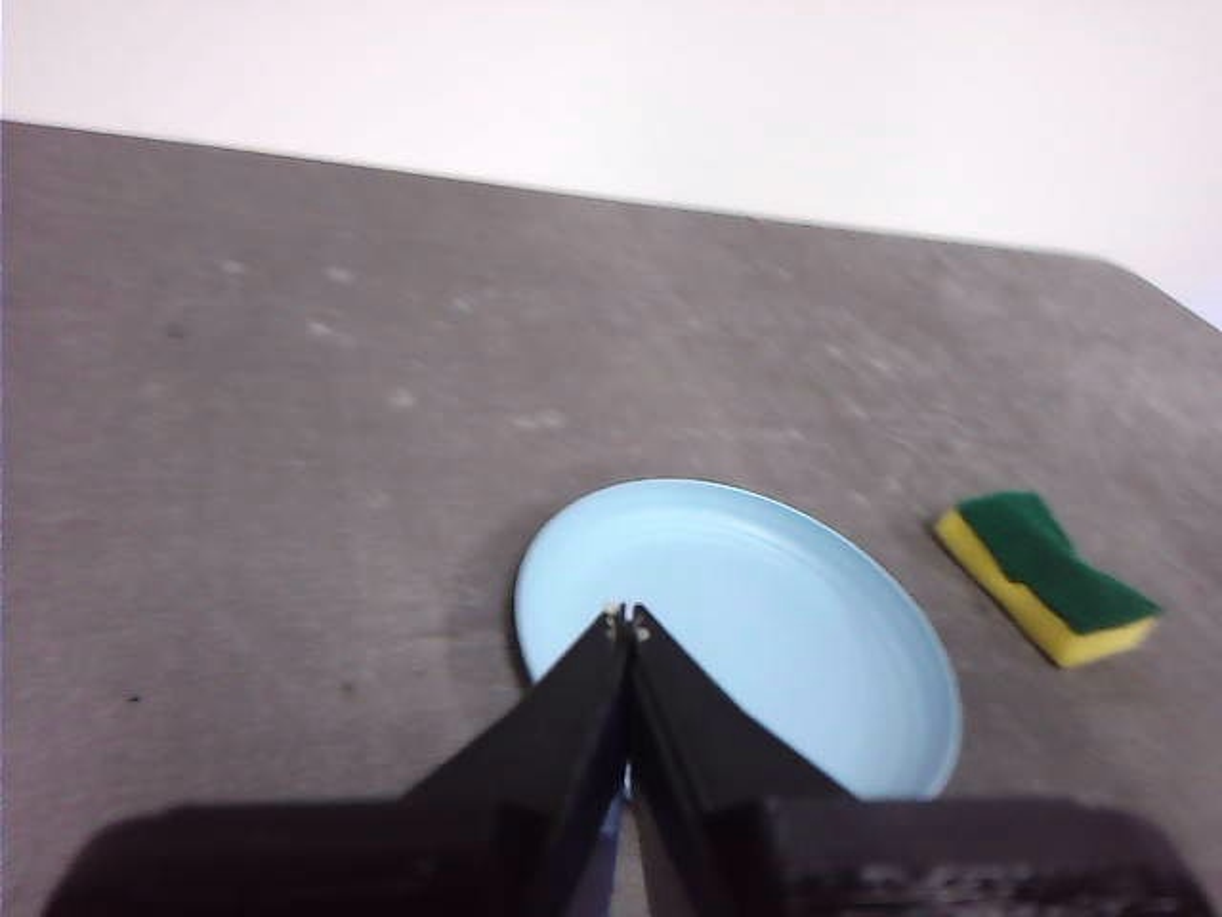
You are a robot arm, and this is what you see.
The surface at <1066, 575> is 3.7 cm above the work surface.
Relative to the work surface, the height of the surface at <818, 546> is 1.9 cm.
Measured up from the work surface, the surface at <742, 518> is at 1.6 cm.
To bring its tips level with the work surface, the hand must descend 20.1 cm.
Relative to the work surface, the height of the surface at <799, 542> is 1.7 cm.
